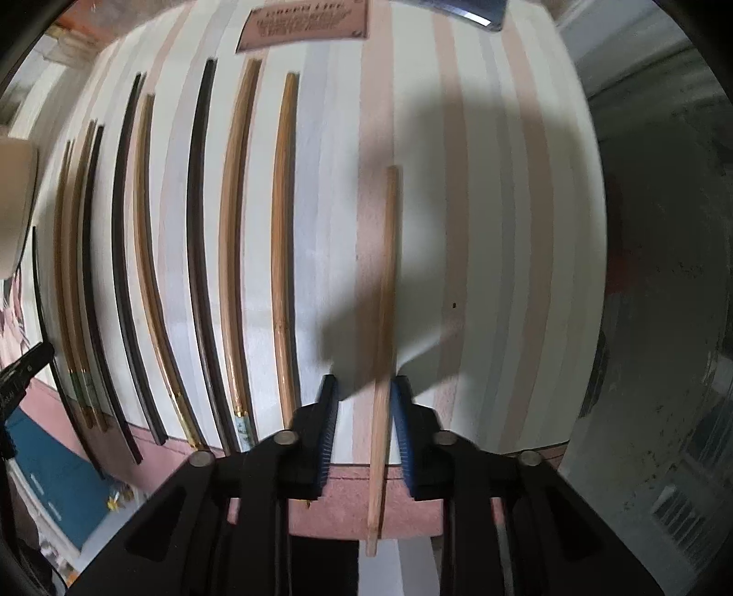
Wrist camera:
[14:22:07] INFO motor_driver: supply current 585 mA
distance from camera to the spot at <481, 229>, in cm?
Answer: 13.0
Straight-line distance, the spot at <481, 229> to the light wooden chopstick at <390, 274>, in cm?
Answer: 5.3
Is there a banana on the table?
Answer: No, there isn't one.
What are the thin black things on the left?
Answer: They are long, thin black sticks that look like chopsticks.
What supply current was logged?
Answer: The logged supply current was 585 mA.
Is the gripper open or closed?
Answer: The gripper is open.
